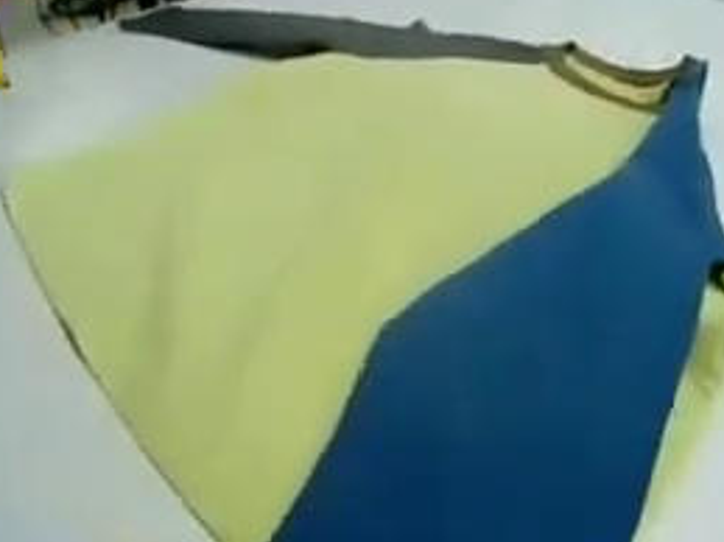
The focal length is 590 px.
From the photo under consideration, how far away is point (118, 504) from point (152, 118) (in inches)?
11.10

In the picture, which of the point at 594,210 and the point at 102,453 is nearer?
the point at 102,453

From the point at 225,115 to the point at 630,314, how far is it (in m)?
0.270

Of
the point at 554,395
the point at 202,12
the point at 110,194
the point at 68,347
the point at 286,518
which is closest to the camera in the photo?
the point at 286,518

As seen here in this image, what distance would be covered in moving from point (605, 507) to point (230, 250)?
0.179m

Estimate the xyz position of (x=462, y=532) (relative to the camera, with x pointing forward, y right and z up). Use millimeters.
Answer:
(149, 29, -71)

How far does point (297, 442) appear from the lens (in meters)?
0.177

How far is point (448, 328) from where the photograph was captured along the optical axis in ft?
0.683

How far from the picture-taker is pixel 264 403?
188 mm

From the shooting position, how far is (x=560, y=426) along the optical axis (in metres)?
0.177

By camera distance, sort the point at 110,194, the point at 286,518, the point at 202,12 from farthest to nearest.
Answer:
the point at 202,12 → the point at 110,194 → the point at 286,518

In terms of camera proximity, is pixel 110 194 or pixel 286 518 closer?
pixel 286 518

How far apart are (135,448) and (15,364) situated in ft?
0.236

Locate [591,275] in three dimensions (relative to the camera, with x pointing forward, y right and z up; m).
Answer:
(0.216, 0.088, -0.001)

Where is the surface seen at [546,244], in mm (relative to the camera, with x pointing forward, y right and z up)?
(228, 73, 11)

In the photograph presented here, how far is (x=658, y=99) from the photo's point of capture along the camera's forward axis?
0.387m

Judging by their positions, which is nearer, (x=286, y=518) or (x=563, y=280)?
(x=286, y=518)

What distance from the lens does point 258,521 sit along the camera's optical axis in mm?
156

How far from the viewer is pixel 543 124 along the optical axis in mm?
352

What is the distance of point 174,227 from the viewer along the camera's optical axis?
266 millimetres

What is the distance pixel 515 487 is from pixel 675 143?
0.235 m

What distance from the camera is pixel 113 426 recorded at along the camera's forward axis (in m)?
0.182
